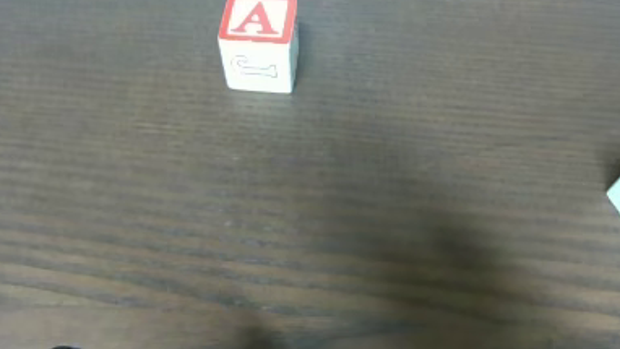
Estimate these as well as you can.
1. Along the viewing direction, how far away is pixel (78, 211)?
21.0 cm
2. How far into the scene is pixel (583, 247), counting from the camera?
19.9 cm
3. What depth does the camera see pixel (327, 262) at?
19.8 cm
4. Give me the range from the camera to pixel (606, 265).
19.5 cm
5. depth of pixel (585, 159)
22.1 cm
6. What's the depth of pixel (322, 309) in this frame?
18.8 cm
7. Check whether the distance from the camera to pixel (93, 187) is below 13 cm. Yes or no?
no
